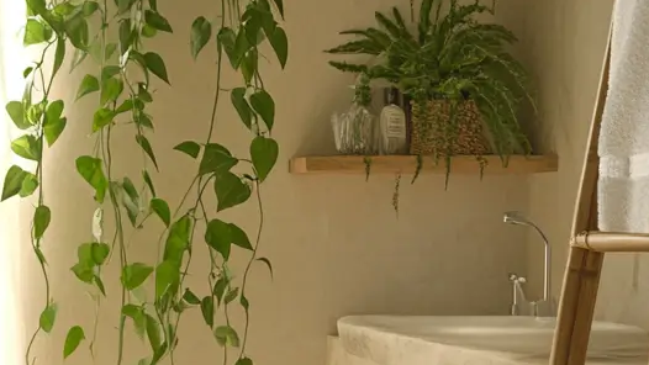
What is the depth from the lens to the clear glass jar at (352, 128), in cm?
338.9
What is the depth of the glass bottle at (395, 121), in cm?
339.1
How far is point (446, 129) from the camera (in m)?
3.38
